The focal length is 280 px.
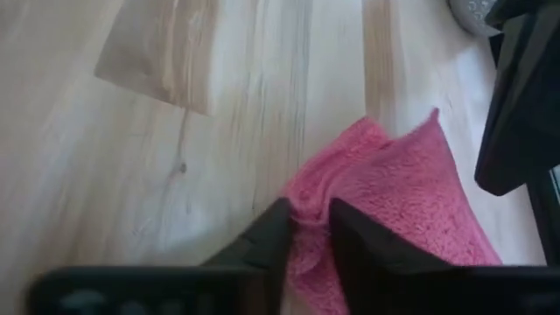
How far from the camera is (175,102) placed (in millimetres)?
101

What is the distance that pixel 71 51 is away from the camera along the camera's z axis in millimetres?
87

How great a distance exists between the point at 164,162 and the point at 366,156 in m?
0.092

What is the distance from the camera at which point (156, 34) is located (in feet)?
0.342

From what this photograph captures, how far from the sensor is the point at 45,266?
7.1 cm

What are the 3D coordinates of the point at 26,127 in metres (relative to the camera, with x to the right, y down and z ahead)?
(-0.069, -0.009, 0.076)

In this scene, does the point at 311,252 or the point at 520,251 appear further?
the point at 520,251

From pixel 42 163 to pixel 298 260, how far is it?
0.084 metres

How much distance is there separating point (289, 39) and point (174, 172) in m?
0.090

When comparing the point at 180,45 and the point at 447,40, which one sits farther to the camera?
the point at 447,40

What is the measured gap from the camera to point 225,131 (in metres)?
0.109

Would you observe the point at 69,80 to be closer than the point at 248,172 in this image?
Yes

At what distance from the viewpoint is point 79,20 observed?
9.1cm

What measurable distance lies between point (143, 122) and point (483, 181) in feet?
0.471

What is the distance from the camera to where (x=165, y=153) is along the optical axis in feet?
0.310

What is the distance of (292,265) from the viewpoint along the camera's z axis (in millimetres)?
102

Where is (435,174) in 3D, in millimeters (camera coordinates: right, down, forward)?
(89, 9, 162)

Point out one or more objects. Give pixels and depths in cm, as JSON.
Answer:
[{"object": "pink towel", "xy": [306, 197], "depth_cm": 11.6}]
